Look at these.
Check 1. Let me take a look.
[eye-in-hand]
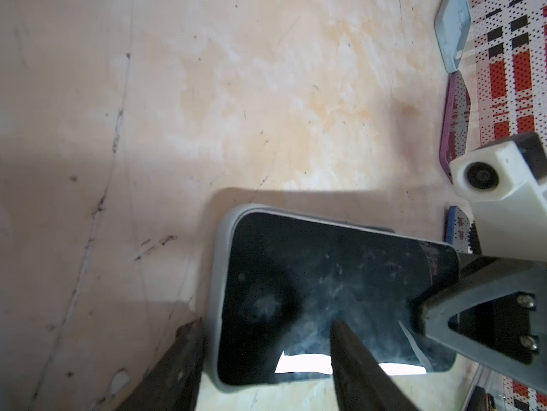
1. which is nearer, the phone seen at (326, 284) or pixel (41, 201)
Going with pixel (41, 201).
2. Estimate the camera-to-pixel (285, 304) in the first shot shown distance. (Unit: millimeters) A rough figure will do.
106 mm from the camera.
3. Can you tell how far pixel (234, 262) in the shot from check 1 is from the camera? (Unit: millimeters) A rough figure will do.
Looks like 96 mm.
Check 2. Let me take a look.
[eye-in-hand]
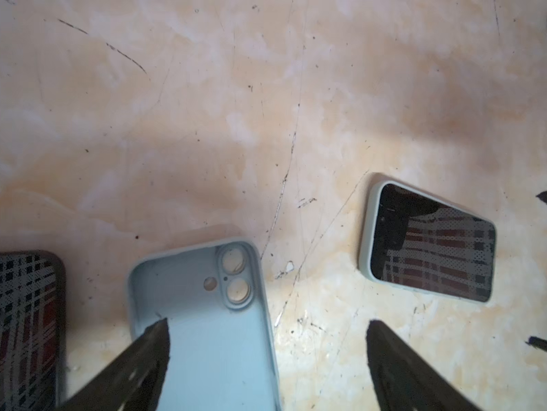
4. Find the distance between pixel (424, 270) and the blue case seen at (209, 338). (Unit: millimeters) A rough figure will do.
Straight line: 175 mm.
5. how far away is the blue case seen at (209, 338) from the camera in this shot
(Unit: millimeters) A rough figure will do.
It's about 139 mm away.
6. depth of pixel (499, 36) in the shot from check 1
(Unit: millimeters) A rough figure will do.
I'd estimate 475 mm.
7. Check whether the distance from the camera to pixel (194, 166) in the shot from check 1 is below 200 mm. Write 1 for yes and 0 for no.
1
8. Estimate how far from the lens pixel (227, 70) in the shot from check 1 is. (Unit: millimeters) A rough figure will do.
About 110 mm from the camera.
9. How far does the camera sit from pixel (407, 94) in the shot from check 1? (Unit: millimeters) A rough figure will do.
I'd say 242 mm.
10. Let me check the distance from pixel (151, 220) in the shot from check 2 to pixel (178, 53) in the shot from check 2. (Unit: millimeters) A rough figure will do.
Looks like 98 mm.
